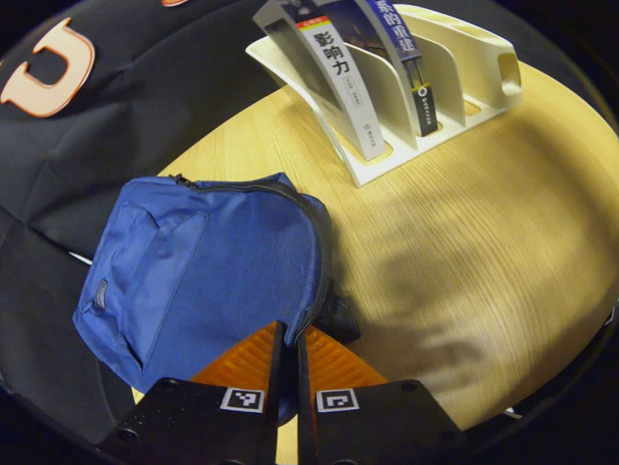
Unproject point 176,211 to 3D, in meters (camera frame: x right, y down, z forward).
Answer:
(-0.155, -0.028, 0.244)

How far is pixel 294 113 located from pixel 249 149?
0.120 metres

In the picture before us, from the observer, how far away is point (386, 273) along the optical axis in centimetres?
20.7

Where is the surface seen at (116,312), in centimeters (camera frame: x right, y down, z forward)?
(-23.2, 11.3, 20.1)

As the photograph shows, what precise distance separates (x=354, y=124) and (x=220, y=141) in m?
0.384

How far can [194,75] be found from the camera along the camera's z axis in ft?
1.221

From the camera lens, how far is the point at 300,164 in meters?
0.324

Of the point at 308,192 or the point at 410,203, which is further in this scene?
the point at 308,192

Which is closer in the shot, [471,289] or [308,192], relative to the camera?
[471,289]

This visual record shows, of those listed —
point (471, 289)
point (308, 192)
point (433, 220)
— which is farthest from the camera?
point (308, 192)

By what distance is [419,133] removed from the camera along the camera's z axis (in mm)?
247

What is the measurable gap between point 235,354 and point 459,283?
18.5cm

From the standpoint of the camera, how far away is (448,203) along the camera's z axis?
0.209 metres

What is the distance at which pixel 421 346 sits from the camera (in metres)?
0.162

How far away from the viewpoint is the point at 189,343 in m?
0.166

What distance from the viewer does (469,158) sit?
21.4 cm

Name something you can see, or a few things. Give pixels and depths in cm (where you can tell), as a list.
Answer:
- zipper (325,255)
- schoolbag (210,270)
- bookshelf (461,119): 22.0 cm

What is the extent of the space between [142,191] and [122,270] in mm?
129
